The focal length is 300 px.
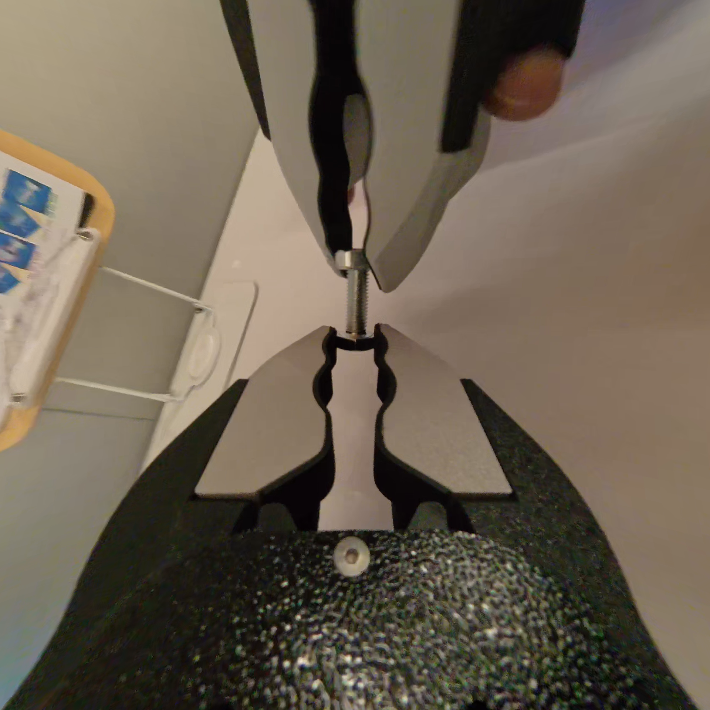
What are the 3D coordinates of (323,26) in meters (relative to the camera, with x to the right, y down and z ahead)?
(-0.008, -0.087, 0.079)

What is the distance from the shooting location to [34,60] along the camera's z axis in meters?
0.359

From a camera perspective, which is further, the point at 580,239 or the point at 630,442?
the point at 580,239

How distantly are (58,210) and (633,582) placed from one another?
20.87 inches

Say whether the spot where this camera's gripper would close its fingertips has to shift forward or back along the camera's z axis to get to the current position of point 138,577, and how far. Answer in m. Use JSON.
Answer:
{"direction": "back", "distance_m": 0.094}

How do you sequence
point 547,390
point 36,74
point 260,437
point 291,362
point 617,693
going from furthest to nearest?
1. point 36,74
2. point 547,390
3. point 291,362
4. point 260,437
5. point 617,693

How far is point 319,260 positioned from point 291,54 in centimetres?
21.9

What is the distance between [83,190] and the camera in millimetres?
327

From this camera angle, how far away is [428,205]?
0.281 feet

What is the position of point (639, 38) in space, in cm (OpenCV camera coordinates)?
(15.5, -17.2, 16.2)

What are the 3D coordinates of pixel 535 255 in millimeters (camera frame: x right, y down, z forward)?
(100, -55, 164)

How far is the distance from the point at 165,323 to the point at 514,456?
0.535m

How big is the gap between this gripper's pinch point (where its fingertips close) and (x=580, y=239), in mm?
125

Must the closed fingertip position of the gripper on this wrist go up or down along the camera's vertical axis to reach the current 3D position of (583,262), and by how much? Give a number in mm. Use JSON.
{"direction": "up", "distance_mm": 36}

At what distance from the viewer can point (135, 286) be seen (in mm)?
447

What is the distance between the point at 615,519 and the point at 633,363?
6.3 centimetres

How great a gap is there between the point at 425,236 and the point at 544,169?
0.450ft

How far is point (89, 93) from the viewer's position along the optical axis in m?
0.396

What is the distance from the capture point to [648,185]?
14.0cm

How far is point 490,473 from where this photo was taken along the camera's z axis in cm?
6.8

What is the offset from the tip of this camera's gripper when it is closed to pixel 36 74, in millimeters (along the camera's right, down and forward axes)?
(-386, -331, 217)

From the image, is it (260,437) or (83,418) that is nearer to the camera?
(260,437)

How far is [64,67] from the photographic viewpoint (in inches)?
14.89

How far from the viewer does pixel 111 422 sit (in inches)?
17.26

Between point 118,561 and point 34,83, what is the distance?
589 mm

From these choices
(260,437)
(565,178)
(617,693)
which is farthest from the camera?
(565,178)

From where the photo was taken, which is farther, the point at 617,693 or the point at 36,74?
the point at 36,74
